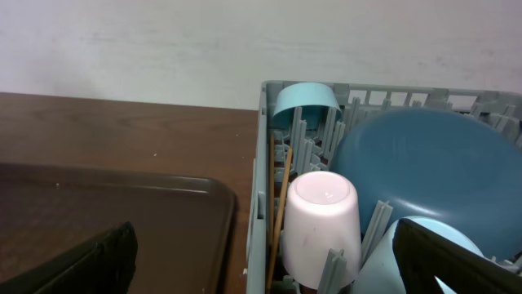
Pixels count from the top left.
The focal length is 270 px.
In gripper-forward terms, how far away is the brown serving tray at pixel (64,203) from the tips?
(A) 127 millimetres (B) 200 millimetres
(B)
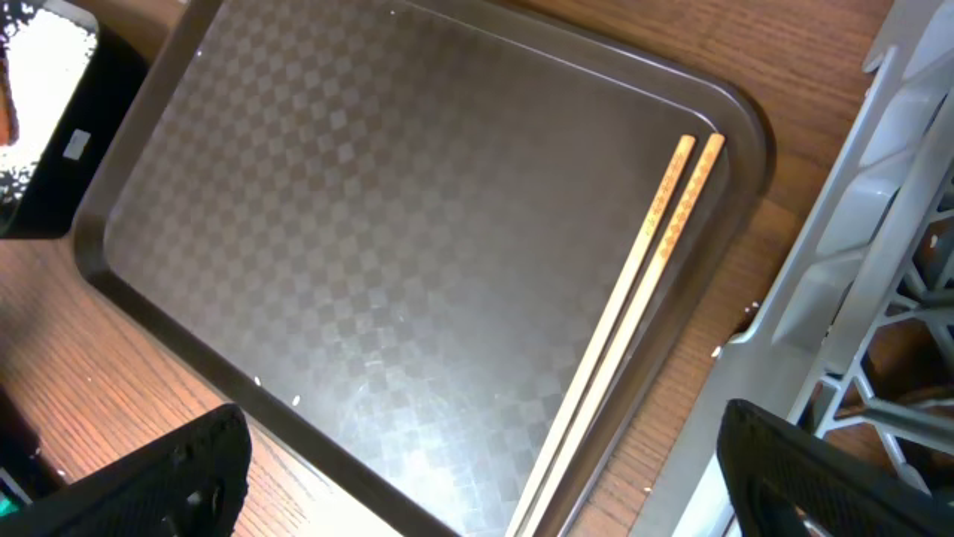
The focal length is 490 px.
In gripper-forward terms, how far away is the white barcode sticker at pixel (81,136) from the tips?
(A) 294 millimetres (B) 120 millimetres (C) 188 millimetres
(A)
